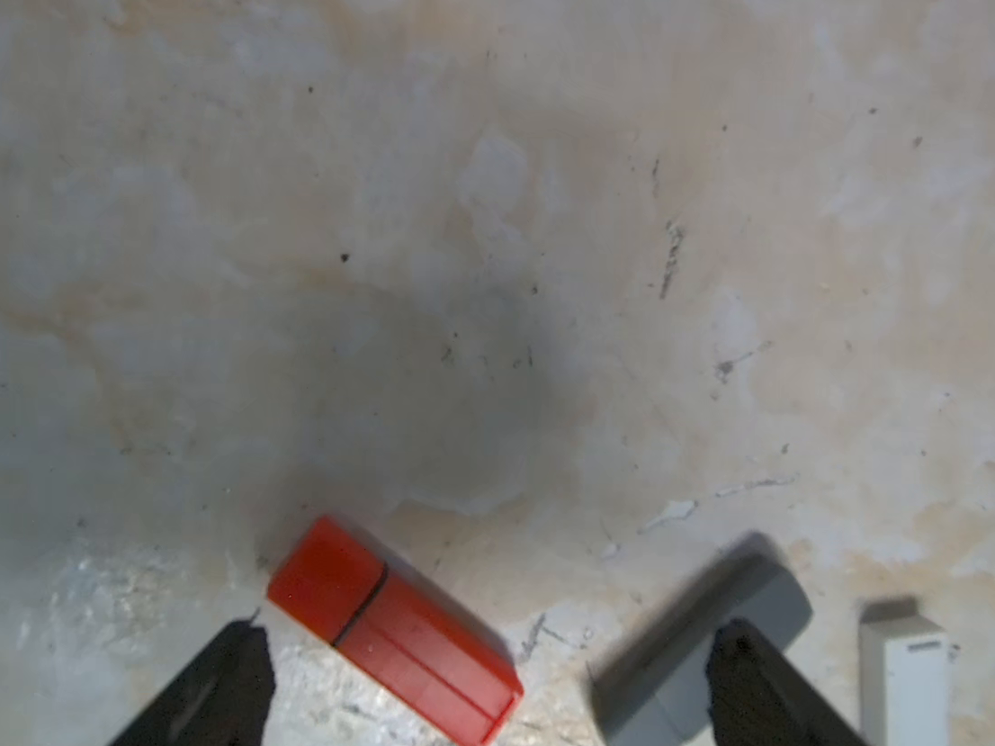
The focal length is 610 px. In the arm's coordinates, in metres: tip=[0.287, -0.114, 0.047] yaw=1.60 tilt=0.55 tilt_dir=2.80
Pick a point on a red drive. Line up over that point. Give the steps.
Red drive: pixel (338, 587)
Spot straight below the gripper: (469, 562)
Error right in the picture ≈ -0.027 m
Error up in the picture ≈ 0.000 m
Picture right, in the arm's axes = (cos(yaw), sin(yaw)) = (cos(1.60), sin(1.60)) = (-0.029, 1.000)
Picture up, in the arm's axes = (-sin(yaw), cos(yaw)) = (-1.000, -0.029)
Move = error right · picture right + error up · picture up = -0.027 · (-0.029, 1.000) + 0.000 · (-1.000, -0.029) = (0.001, -0.027) m
Goal = tip + move = (0.287, -0.114) + (0.001, -0.027) = (0.288, -0.141) m
Distance to move = √(0.001² + (-0.027)²) = 0.027 m
Lined up already (within 0.02 m)? 0.027 ≥ 0.02, so no
